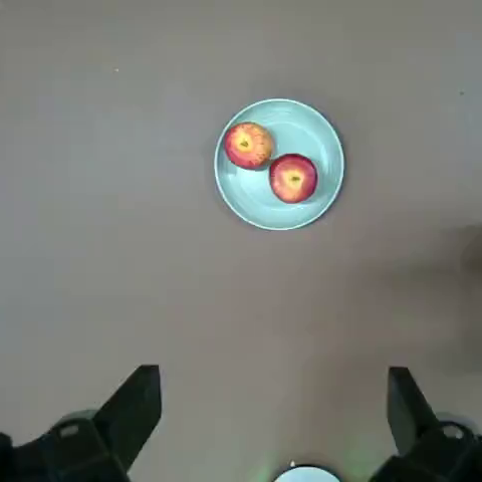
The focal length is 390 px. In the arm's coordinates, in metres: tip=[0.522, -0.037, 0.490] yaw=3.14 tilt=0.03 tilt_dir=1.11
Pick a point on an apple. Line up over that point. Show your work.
Apple: pixel (291, 173)
Where the gripper would land: (301, 231)
Error right in the picture ≈ -0.012 m
Error up in the picture ≈ 0.091 m
Picture right, in the arm's axes = (cos(yaw), sin(yaw)) = (cos(3.14), sin(3.14)) = (-1.000, 0.002)
Picture up, in the arm's axes = (-sin(yaw), cos(yaw)) = (-0.002, -1.000)
Move = error right · picture right + error up · picture up = -0.012 · (-1.000, 0.002) + 0.091 · (-0.002, -1.000) = (0.012, -0.091) m
Goal = tip + move = (0.522, -0.037) + (0.012, -0.091) = (0.534, -0.128) m
Distance to move = √(0.012² + (-0.091)²) = 0.092 m
Lined up before the move (within 0.02 m)? 0.092 ≥ 0.02, so no
